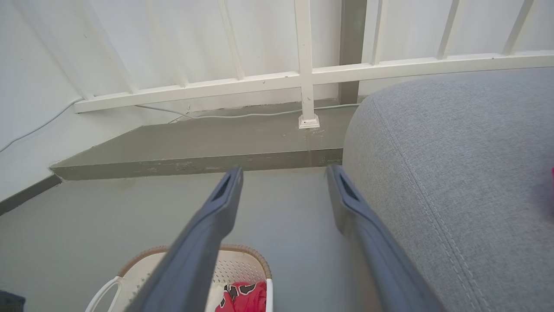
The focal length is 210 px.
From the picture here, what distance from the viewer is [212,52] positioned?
82.4 cm

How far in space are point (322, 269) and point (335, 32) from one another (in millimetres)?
760

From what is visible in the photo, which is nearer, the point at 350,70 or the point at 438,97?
the point at 438,97

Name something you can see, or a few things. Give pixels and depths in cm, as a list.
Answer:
- basket (242,251): 36.6 cm
- raised step (194,147): 73.1 cm
- white railing (302,77): 62.4 cm

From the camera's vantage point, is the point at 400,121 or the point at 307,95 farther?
the point at 307,95

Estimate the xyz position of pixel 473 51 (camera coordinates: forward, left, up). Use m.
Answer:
(0.698, -0.679, 0.361)

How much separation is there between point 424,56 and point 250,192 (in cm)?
78.4

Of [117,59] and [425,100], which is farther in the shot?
[117,59]

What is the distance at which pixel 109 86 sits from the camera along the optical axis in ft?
2.550

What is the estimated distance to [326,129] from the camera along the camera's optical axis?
0.702 meters

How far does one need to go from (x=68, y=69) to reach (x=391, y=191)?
3.180 ft

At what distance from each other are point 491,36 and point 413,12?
27.2 cm

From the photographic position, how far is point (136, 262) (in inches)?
14.85

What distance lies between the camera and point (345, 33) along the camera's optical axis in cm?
69.9

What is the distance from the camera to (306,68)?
607 mm

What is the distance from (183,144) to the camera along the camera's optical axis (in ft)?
2.484

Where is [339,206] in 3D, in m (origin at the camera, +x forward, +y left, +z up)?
(0.086, -0.025, -0.021)

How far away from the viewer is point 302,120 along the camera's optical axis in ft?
2.367
